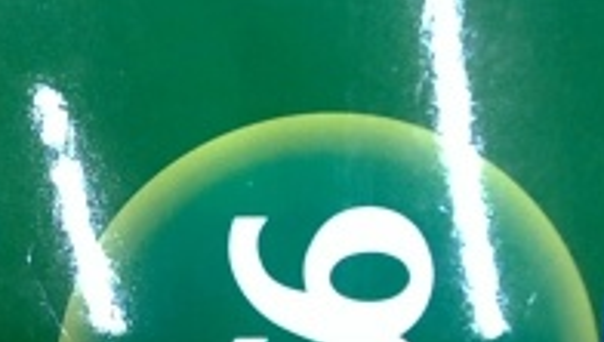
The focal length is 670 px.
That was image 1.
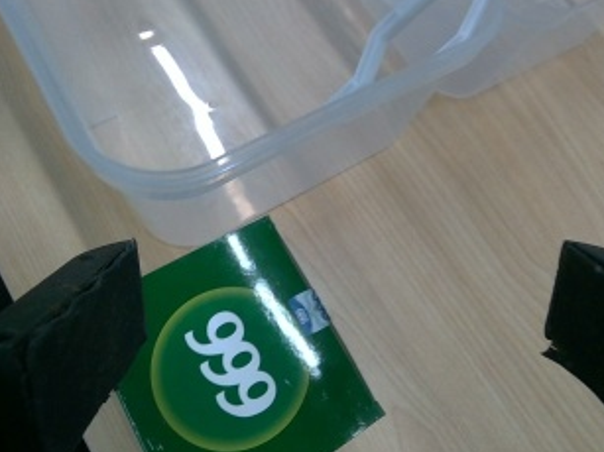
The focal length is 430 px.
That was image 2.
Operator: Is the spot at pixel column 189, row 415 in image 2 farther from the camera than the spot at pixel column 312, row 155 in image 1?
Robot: Yes.
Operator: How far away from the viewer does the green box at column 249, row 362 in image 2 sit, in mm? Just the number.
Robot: 149
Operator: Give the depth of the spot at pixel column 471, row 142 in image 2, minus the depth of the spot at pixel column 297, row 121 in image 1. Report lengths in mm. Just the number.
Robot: 220
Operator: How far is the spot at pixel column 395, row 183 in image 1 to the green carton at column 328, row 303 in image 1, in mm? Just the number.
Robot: 14
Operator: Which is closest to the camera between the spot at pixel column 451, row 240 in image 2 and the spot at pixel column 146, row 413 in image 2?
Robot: spot at pixel column 146, row 413 in image 2
